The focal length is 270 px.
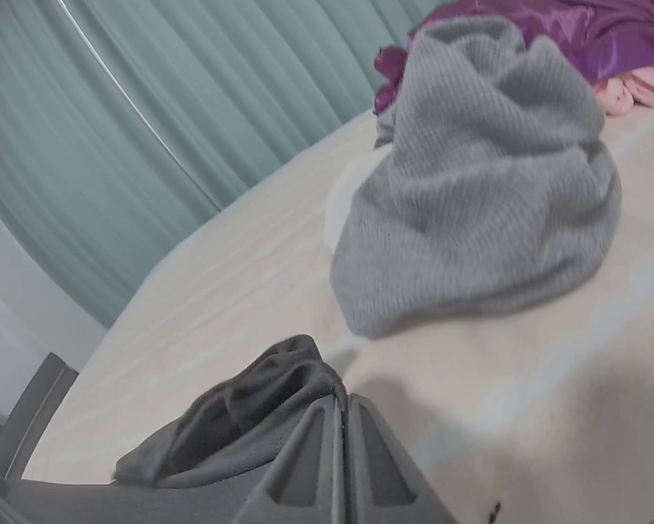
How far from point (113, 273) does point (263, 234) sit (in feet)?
6.211

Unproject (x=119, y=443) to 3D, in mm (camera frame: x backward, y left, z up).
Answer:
(-222, 230, -199)

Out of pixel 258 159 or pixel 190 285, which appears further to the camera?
pixel 258 159

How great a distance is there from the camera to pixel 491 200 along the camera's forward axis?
3.64 inches

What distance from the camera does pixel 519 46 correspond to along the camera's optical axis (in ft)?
0.338

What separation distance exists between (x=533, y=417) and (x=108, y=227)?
80.68 inches

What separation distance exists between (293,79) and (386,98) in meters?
1.099

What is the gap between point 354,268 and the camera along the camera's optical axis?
0.487 ft

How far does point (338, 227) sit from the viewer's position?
0.223 m

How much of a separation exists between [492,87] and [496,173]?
45mm

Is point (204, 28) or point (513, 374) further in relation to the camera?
point (204, 28)

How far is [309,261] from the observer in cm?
26.1

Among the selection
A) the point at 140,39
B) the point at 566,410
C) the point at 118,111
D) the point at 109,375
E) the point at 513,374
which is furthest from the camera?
the point at 118,111

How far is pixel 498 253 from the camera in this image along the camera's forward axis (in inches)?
3.52

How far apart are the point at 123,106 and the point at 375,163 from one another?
1.568 m

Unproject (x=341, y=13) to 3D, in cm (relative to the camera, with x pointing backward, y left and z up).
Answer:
(-94.4, -5.8, 110.1)

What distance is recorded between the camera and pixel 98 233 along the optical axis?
1.483m

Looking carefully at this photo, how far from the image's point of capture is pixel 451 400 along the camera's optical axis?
9.9 cm

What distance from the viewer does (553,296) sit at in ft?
0.324

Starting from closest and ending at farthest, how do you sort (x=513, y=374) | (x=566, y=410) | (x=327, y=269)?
(x=566, y=410) → (x=513, y=374) → (x=327, y=269)

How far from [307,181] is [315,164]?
0.113 meters

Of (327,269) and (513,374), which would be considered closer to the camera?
(513,374)

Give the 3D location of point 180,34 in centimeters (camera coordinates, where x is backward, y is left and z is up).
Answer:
(-94.2, 69.0, 104.8)
